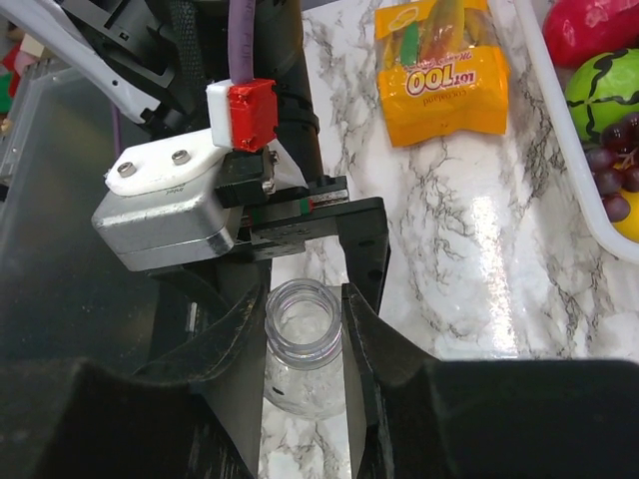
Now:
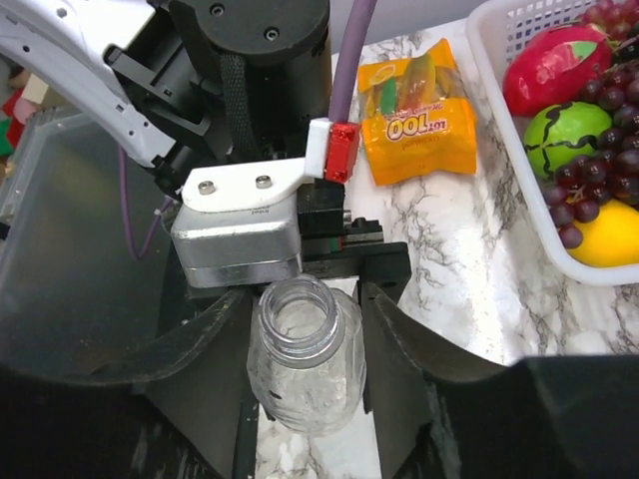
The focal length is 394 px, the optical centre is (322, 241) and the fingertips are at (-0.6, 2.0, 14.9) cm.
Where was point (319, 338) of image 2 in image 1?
[325, 344]
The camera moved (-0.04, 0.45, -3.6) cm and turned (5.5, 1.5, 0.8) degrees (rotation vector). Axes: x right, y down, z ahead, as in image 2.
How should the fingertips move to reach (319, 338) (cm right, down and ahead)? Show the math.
In image 1: (325, 344)
Lens distortion: small
With the camera's turn undone = (325, 344) rotated by (-5.5, -1.5, -0.8) degrees = (316, 386)
Parallax in y = 386 - 338 = 48 px
Pixels from centre = 386 - 241 = 145 px
Depth = (focal length * move down - pixels from centre * move ahead) / parallax = (394 * 0.45 - 145 * (-3.6)) / 48 = (177.3 - (-522)) / 48 = 699.3 / 48 = 14.6 cm
Right of the camera = (x - centre x) * depth / focal length = (319 - 322) * 14.6 / 394 = -0.1 cm
Down from the camera = (y - centre y) * depth / focal length = (338 - 241) * 14.6 / 394 = 3.6 cm
From the fingertips = (right, down, depth) - fingertips = (-0.1, 3.6, 14.6) - (-0.6, 2.0, 14.9) = (0.5, 1.6, -0.3) cm
Between the fingers? yes
